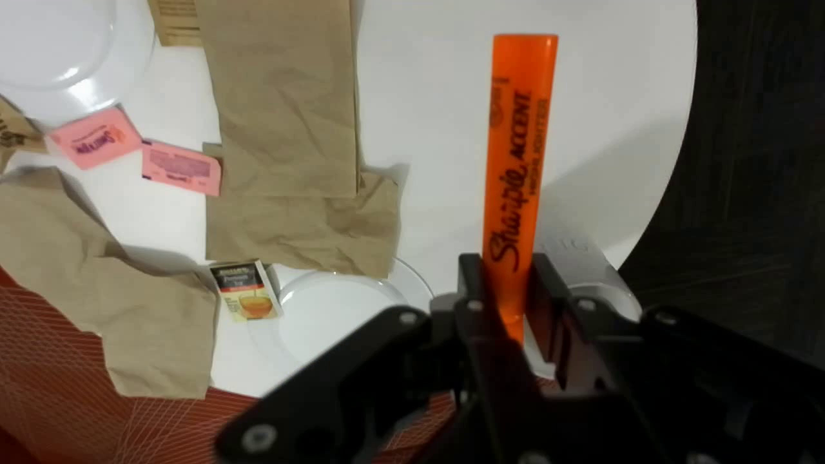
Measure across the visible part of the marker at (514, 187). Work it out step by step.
Physical span ≈ 1.5 cm
Opposite edges: (485, 185), (538, 190)
Span in the image = sqrt((538 - 485)^2 + (190 - 185)^2) = 53 px
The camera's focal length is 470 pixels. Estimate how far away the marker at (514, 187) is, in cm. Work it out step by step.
Distance from the camera = focal length * physical span / span in the image = 470 * 1.5 / 53 = 13.3 cm
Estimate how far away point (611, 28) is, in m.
0.340
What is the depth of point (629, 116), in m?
0.375
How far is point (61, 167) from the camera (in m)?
0.375
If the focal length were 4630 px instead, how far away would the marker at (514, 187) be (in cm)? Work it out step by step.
Distance from the camera = focal length * physical span / span in the image = 4630 * 1.5 / 53 = 131.0 cm
